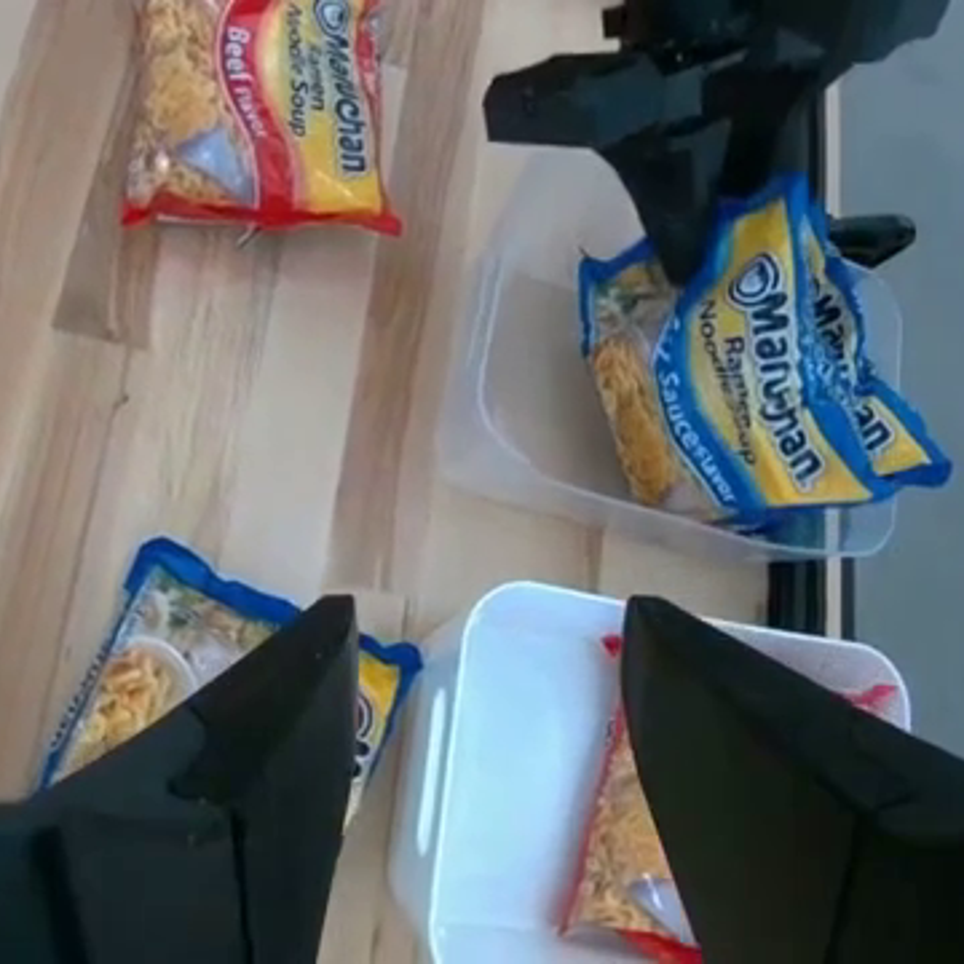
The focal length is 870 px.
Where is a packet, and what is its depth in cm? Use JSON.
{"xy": [255, 124], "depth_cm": 36.8}
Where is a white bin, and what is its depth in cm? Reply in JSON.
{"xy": [512, 710], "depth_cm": 38.4}
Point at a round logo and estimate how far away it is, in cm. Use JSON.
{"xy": [756, 282], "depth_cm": 36.1}
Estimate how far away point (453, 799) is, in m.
0.368
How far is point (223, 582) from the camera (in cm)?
34.2
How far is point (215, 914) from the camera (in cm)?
5.5
